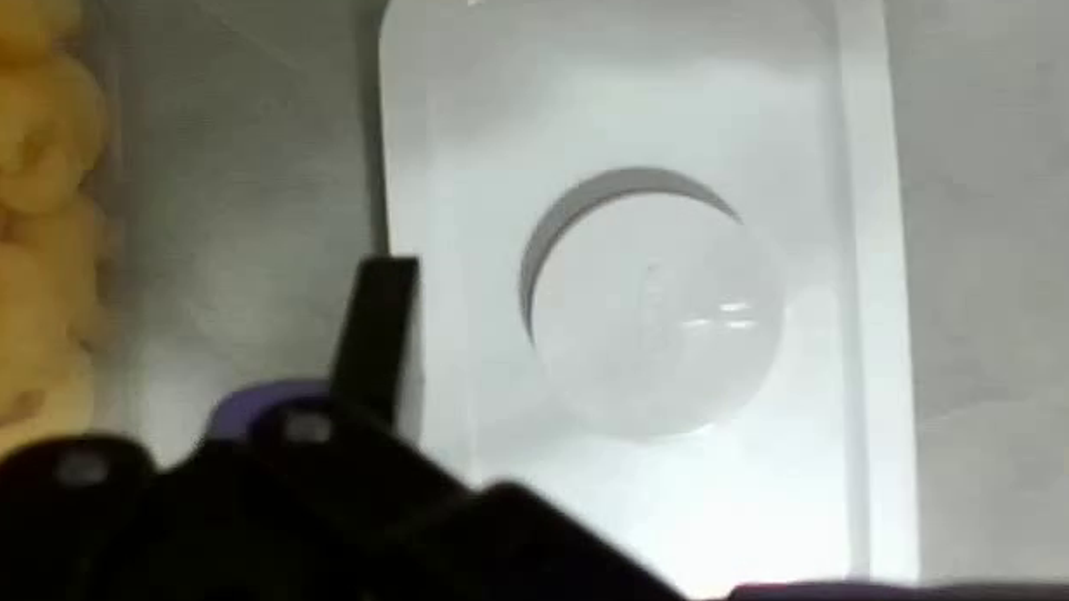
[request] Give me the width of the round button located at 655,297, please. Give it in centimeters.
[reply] 5.8 centimeters.
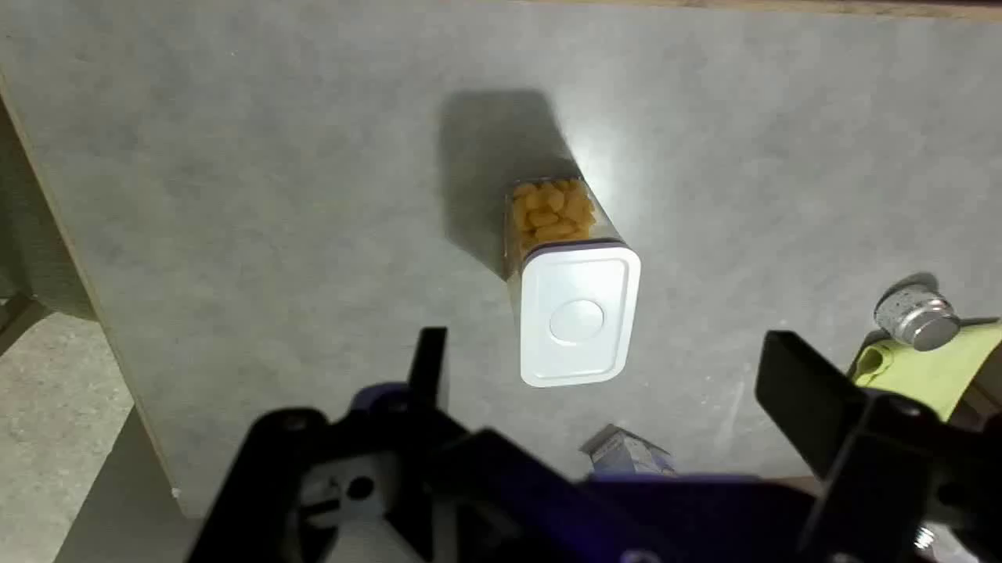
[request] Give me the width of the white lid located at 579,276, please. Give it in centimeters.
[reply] 10.6 centimeters.
